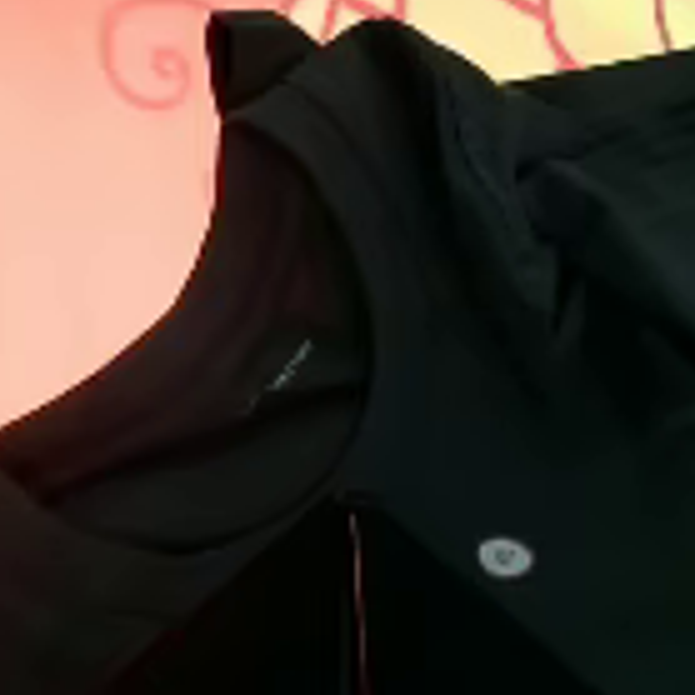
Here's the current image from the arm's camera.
How far are the spot at 202,202 and the spot at 87,567 from each other?
[1] 12.3 cm
[2] 6.1 cm
[3] 8.6 cm
-> [1] 12.3 cm
The spot at 77,237 is how far from the camera?
[1] 37.7 cm
[2] 64.7 cm
-> [1] 37.7 cm
ok so the spot at 127,127 and the spot at 592,7, which one is further away from the camera in this shot
[1] the spot at 592,7
[2] the spot at 127,127
-> [1] the spot at 592,7
Work out how far the spot at 177,307 is from the camera's viewpoint.
[1] 37.6 cm
[2] 53.9 cm
-> [1] 37.6 cm
how far away is the spot at 127,127 from the spot at 177,307
[1] 3.9 cm
[2] 6.1 cm
-> [2] 6.1 cm
Range to the spot at 87,567?
[1] 55.7 cm
[2] 35.0 cm
[3] 140.9 cm
[4] 88.6 cm
-> [2] 35.0 cm
If you stretched a string from the spot at 592,7 straight to the spot at 27,187, how long would it be?
[1] 11.5 cm
[2] 21.9 cm
-> [2] 21.9 cm
